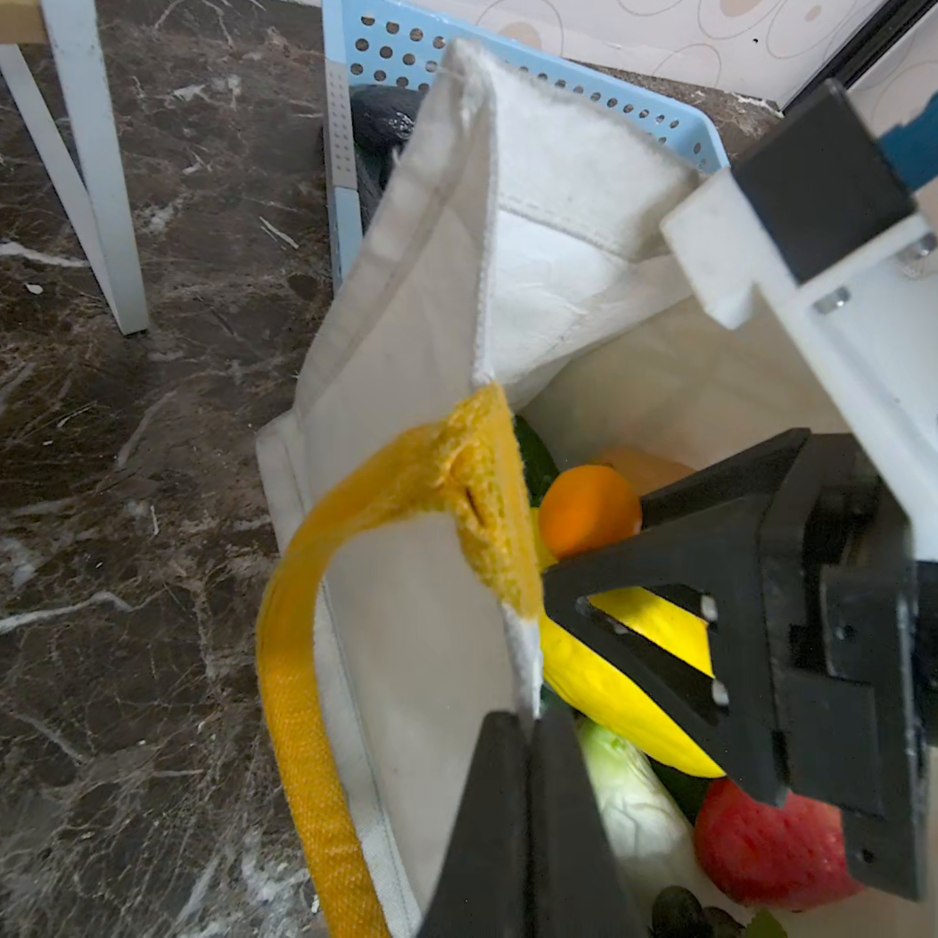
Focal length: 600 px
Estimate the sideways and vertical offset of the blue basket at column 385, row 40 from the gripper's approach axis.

left by 8 cm, then up by 11 cm

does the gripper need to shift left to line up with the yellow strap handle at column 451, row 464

yes

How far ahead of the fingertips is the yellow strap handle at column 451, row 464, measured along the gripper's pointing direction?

2 cm

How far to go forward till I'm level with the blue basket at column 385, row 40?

37 cm

